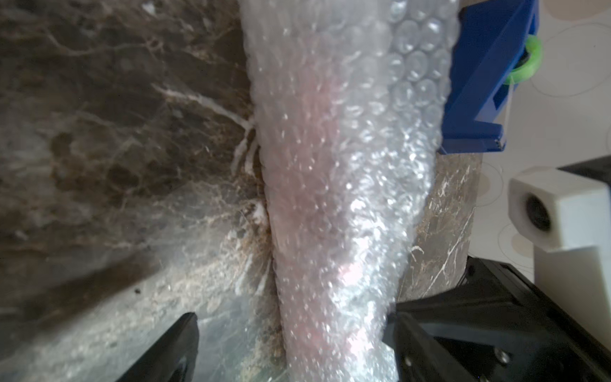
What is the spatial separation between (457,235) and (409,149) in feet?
1.484

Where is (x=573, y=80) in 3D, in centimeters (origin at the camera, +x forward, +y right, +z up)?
(42.9, 45.9, 17.8)

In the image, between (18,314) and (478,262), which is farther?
(478,262)

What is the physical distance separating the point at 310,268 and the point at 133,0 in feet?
0.422

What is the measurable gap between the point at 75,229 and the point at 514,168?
68.1 cm

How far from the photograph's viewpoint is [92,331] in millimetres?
93

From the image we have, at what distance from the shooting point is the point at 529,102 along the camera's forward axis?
18.58 inches

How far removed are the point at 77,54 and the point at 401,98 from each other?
0.384 feet

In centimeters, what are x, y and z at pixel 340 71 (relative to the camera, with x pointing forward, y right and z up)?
(8.8, 1.3, 4.1)

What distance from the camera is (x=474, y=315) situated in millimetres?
141

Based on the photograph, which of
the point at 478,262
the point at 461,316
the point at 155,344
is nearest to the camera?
the point at 155,344

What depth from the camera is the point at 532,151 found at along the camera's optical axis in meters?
0.491

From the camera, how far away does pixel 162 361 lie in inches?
2.71

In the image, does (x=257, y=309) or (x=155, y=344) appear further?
(x=257, y=309)

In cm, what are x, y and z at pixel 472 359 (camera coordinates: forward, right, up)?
(15.1, 10.3, -9.8)

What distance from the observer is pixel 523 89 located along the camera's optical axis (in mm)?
472

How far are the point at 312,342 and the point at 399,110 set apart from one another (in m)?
0.126

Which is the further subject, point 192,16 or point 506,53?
point 506,53

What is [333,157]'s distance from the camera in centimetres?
10.0

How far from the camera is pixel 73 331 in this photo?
0.089m

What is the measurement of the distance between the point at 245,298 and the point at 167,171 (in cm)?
8.5

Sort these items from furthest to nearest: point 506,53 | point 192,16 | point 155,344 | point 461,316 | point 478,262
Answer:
point 506,53
point 478,262
point 461,316
point 192,16
point 155,344

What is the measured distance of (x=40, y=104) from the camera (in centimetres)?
7.3
